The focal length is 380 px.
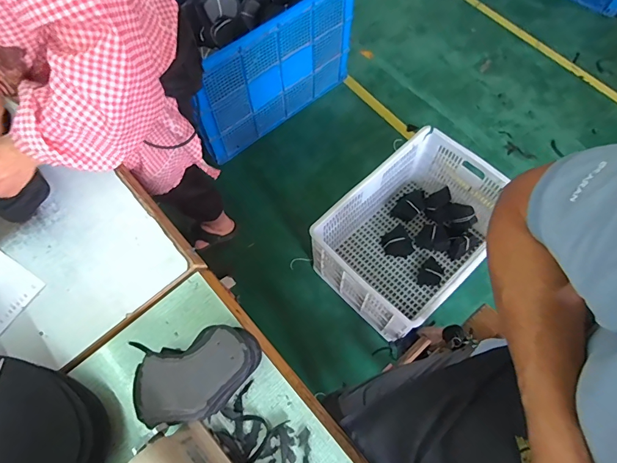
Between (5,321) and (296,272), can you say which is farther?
(296,272)

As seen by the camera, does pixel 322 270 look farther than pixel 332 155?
No

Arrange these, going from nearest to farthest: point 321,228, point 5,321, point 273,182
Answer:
1. point 5,321
2. point 321,228
3. point 273,182

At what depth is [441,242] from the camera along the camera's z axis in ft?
4.42

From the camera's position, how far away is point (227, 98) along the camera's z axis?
4.353 feet

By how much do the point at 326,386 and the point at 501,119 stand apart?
129.9 cm

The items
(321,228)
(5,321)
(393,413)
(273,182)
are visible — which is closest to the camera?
(393,413)

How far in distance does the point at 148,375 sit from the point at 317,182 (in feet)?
3.65

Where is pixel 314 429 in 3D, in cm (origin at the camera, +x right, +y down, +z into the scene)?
(0.9, 26.4, 50.7)

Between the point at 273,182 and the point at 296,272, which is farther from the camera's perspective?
the point at 273,182

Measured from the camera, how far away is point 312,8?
1.32m

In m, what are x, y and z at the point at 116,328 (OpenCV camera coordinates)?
(-0.285, 0.144, 0.565)

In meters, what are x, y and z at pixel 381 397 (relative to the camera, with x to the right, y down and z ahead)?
(0.103, 0.234, 0.534)

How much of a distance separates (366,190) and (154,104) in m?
0.82

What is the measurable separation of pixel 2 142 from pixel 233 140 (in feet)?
3.21

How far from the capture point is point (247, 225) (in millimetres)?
1377

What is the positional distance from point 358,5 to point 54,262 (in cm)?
185.3

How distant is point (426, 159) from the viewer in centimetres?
137.9

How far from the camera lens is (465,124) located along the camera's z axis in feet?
5.30

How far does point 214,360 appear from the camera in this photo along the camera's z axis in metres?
0.50

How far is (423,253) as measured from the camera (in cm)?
135.5

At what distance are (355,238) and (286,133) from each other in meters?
0.61

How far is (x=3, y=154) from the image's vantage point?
21.51 inches
